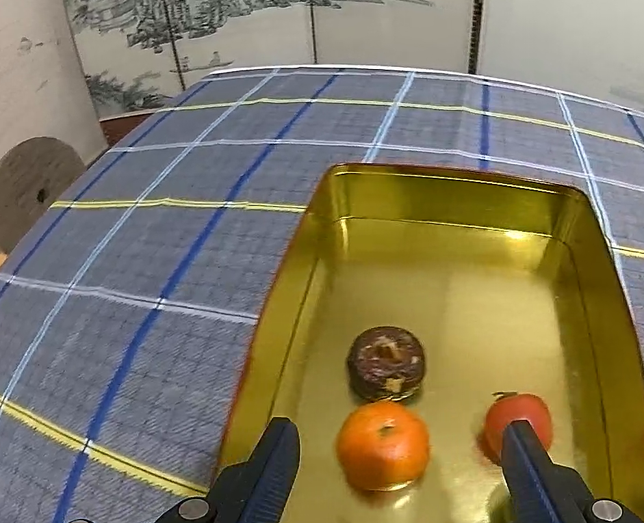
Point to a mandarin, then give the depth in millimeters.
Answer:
[383, 446], 155 millimeters

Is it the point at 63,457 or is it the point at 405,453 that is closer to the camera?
the point at 405,453

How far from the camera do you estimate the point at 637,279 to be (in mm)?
237

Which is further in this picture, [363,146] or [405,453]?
[363,146]

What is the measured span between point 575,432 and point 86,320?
12.82 inches

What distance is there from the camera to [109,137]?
5.267ft

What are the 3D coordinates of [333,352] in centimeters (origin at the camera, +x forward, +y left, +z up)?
(23.0, -0.6, -5.0)

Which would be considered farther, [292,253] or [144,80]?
[144,80]

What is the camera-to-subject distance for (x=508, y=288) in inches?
9.68

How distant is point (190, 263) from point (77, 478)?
170mm

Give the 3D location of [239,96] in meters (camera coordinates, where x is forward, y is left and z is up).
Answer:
(0.543, 0.120, 0.228)

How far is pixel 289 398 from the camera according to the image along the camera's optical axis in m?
0.211

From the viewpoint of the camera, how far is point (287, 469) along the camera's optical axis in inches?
3.82

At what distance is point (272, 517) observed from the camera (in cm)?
8.2

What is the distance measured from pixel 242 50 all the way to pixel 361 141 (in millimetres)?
988

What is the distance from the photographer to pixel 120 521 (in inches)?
6.70

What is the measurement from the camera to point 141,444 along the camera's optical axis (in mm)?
202

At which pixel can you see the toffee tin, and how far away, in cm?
(465, 310), 23.9 cm

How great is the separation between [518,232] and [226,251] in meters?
0.212
